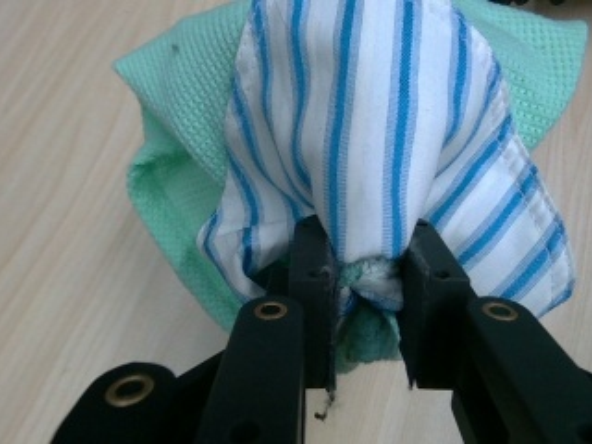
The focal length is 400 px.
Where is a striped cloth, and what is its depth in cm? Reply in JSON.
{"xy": [372, 139], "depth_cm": 8.3}
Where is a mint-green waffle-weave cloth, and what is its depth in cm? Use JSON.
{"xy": [185, 76], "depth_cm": 10.0}
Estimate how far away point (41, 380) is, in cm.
20.2
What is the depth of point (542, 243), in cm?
9.7
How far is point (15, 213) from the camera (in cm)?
23.0
